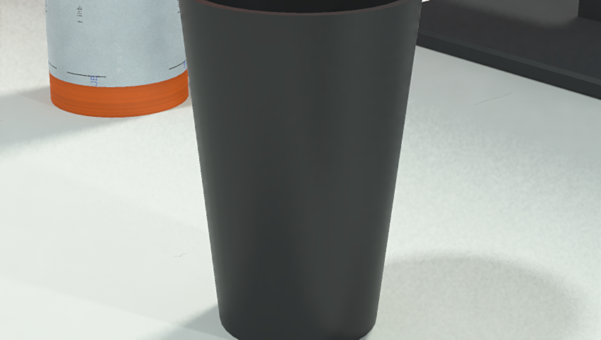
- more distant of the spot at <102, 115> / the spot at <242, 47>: The spot at <102, 115>
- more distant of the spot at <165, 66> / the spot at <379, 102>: The spot at <165, 66>
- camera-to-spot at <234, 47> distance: 374 millimeters
